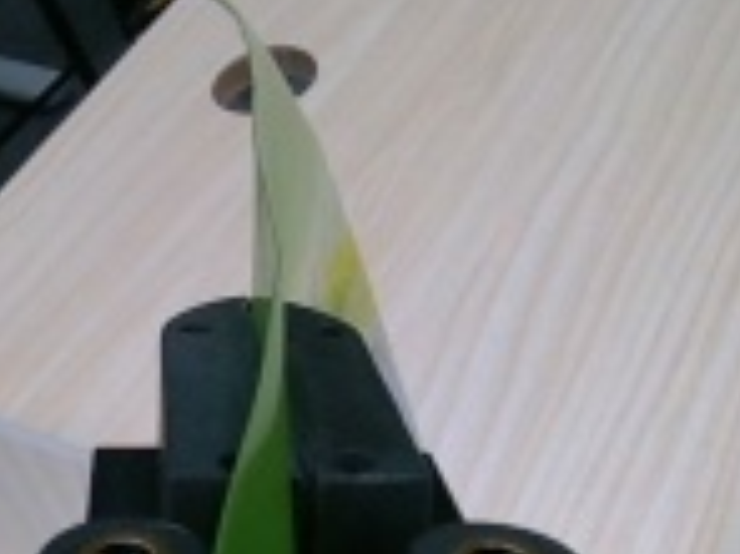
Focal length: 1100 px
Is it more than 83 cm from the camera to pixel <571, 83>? no
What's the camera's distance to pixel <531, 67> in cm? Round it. about 49 cm
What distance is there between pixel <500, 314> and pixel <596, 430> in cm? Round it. about 6 cm
